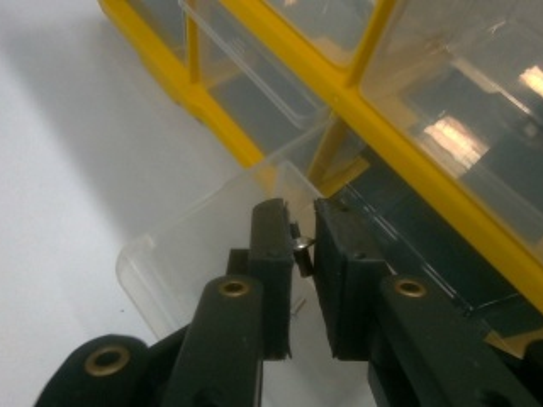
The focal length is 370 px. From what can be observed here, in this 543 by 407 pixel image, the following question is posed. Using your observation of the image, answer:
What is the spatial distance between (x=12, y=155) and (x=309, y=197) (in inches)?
8.48

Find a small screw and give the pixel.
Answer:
(301, 248)

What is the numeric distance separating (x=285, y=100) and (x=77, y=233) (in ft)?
0.499

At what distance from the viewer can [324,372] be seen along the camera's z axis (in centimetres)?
20.9

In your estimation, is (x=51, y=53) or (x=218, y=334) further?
(x=51, y=53)

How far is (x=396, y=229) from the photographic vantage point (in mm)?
242

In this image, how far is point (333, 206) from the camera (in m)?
0.104

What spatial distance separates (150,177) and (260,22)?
0.432ft

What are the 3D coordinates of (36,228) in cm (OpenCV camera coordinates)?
(-14.4, 1.5, 22.3)

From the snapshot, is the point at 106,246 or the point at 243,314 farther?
the point at 106,246

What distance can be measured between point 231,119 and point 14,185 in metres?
0.148

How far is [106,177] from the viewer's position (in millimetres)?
248

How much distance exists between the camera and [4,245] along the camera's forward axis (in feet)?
0.706

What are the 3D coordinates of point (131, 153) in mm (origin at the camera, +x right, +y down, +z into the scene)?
(-99, -36, 260)

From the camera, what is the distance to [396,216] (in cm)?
24.3

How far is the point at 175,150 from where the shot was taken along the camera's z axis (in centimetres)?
26.8

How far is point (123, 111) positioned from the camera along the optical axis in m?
0.277

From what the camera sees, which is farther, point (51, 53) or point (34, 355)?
point (51, 53)
